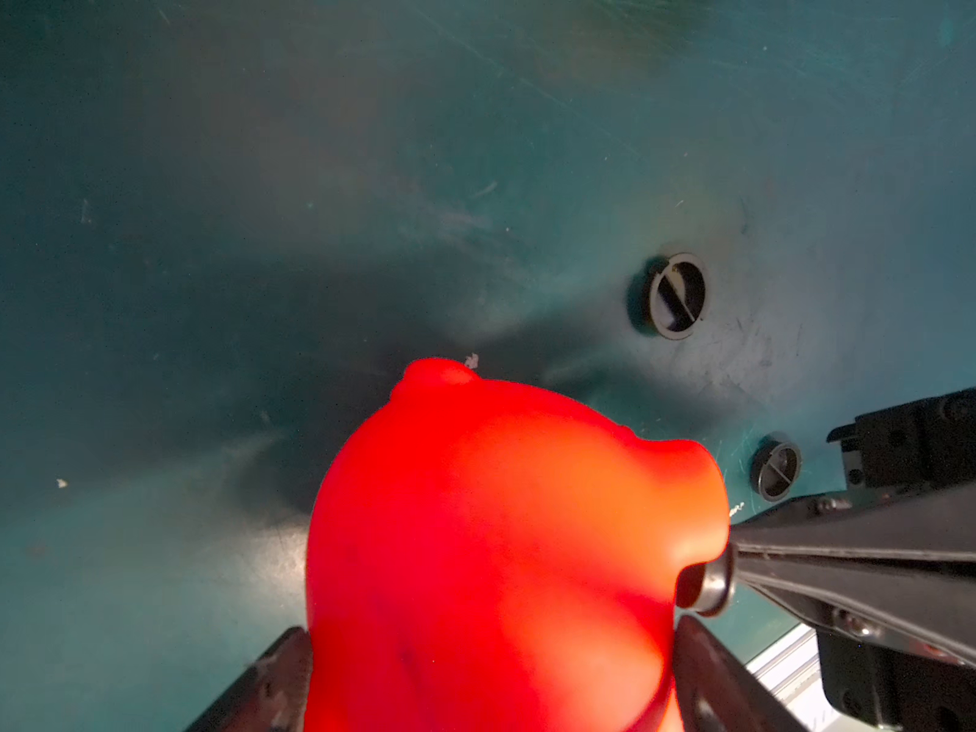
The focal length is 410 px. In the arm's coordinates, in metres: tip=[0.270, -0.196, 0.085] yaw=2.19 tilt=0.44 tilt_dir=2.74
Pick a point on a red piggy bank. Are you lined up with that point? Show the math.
Red piggy bank: at (508, 529)
Going straight down, the gripper lands at: (489, 609)
Error right in the picture ≈ 0.002 m
Error up in the picture ≈ 0.022 m
Picture right, in the arm's axes = (cos(yaw), sin(yaw)) = (cos(2.19), sin(2.19)) = (-0.580, 0.814)
Picture up, in the arm's axes = (-sin(yaw), cos(yaw)) = (-0.814, -0.580)
Move = error right * picture right + error up * picture up = 0.002 * (-0.580, 0.814) + 0.022 * (-0.814, -0.580) = (-0.019, -0.011) m
New position = tip + move = (0.270, -0.196) + (-0.019, -0.011) = (0.251, -0.207) m
Length of the move = sqrt((-0.019)^2 + (-0.011)^2) = 0.022 m
Lined up (within 0.02 m)? 0.022 >= 0.02, so no
